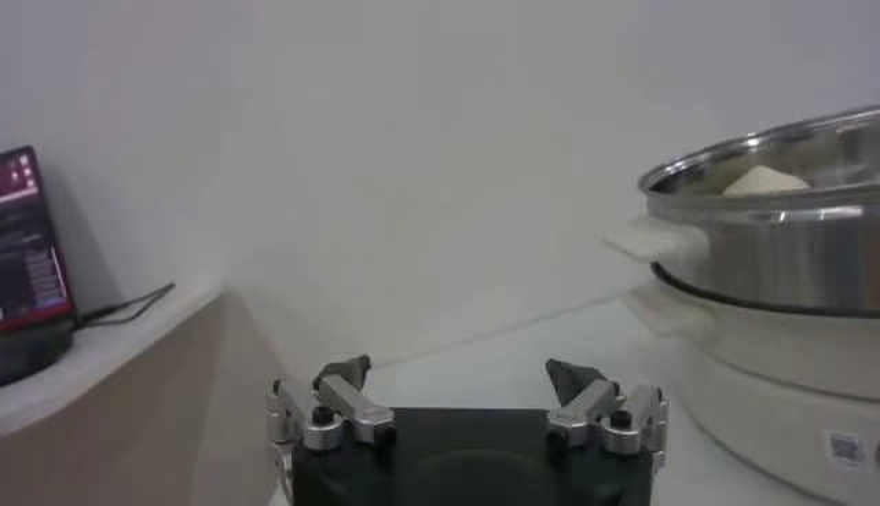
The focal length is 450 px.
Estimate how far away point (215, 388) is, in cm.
72.0
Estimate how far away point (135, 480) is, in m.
0.76
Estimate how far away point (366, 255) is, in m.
0.67
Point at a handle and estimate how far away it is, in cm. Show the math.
Pixel: (652, 239)
Edge pixels: (605, 239), (707, 239)
Apparent size = 707 − 605 = 102 px
Actual size ≈ 7.7 cm
Distance = focal length × actual size / apparent size = 450 × 7.7 / 102 = 34.0 cm
